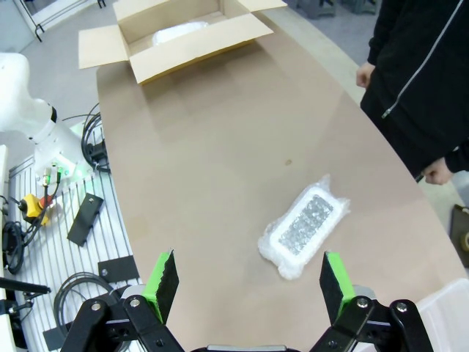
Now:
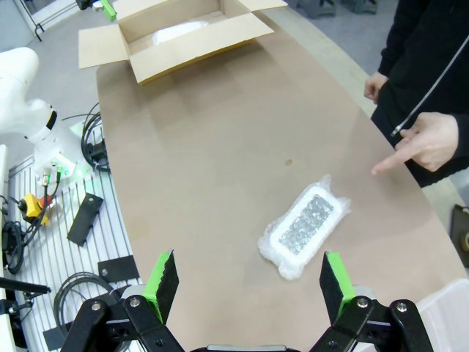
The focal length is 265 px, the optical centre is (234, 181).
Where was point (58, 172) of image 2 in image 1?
[59, 172]
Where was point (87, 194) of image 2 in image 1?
[87, 194]
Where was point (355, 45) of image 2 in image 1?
[355, 46]
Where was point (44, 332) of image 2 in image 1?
[44, 332]
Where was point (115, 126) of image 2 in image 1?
[115, 126]
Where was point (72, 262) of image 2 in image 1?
[72, 262]
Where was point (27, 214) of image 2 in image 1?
[27, 214]
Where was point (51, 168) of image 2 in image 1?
[51, 168]
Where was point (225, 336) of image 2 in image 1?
[225, 336]
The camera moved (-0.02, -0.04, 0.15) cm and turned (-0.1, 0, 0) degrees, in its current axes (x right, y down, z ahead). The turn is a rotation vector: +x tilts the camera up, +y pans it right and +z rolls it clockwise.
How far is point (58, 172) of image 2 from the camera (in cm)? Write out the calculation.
In image 1: (59, 172)
Lens distortion: too large to triangulate
Depth ≈ 67.8 cm
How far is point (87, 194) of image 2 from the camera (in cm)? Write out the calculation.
In image 1: (87, 194)
Lens distortion: too large to triangulate
Depth ≈ 68.3 cm
